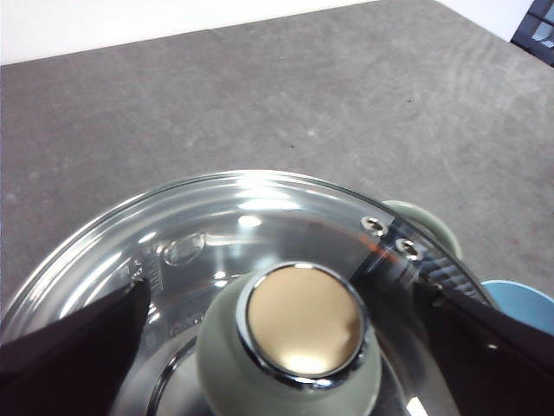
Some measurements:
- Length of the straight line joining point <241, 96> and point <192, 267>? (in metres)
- 0.343 meters
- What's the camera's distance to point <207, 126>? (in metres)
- 0.475 meters
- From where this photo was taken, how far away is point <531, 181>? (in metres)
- 0.501 meters
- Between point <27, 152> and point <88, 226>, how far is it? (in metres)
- 0.268 meters
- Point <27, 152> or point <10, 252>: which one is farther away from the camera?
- point <27, 152>
